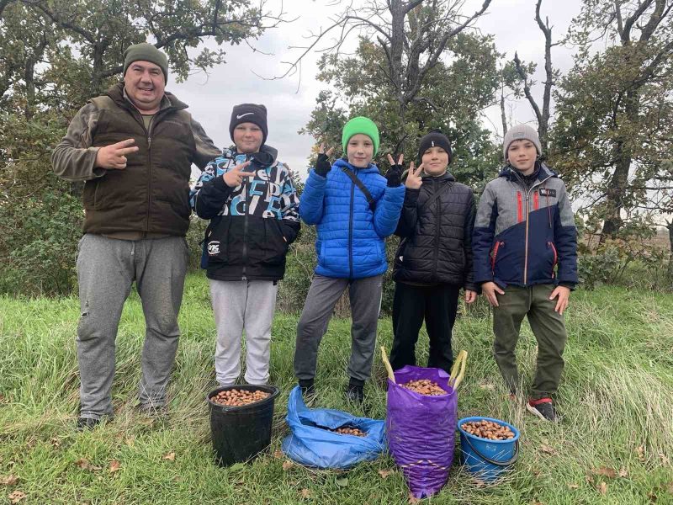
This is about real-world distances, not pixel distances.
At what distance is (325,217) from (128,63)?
173 cm

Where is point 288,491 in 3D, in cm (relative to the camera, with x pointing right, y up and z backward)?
(-27, -135, -240)

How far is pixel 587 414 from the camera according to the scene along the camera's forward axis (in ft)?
10.4

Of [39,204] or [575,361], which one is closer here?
[575,361]

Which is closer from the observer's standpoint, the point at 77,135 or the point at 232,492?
the point at 232,492

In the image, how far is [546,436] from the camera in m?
2.99

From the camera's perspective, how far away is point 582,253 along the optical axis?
272 inches

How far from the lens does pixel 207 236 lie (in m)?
3.10

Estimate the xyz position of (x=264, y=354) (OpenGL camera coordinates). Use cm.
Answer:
(-54, -76, -318)

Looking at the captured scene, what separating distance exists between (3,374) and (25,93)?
371 inches

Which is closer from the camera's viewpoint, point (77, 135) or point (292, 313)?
point (77, 135)

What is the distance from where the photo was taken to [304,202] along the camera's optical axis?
3096 millimetres

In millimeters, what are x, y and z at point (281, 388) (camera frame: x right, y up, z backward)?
(-456, -1125, -3525)

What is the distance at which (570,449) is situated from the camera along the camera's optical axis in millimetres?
2842

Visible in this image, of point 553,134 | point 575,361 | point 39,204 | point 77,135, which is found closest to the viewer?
point 77,135

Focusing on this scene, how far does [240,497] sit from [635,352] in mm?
3922

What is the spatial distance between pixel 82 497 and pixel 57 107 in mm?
8984

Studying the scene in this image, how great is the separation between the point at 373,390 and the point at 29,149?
7856 mm

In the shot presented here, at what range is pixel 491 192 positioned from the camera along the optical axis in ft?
10.7

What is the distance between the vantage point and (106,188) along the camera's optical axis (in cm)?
286

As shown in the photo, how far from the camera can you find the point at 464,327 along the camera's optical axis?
4680mm

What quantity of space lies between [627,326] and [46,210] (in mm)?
8941

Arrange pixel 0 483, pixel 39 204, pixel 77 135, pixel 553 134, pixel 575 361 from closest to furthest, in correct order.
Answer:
pixel 0 483, pixel 77 135, pixel 575 361, pixel 39 204, pixel 553 134
